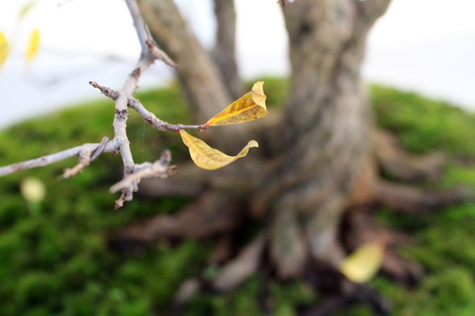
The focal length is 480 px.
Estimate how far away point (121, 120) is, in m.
0.129
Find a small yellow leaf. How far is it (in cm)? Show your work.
Location: (211, 153)
Endpoints: (185, 144), (258, 146)
Apparent span = sqrt((258 - 185)^2 + (146 - 144)^2) = 73 px
Actual span ≈ 2.0 cm
Depth = focal length * actual span / apparent span = 480 * 2.0 / 73 = 13.2 cm
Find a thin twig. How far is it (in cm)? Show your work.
Location: (146, 113)
Endpoints: (89, 83), (204, 129)
Apparent span = sqrt((204 - 89)^2 + (129 - 83)^2) = 124 px
Actual span ≈ 3.4 cm
Depth = focal length * actual span / apparent span = 480 * 3.4 / 124 = 13.2 cm
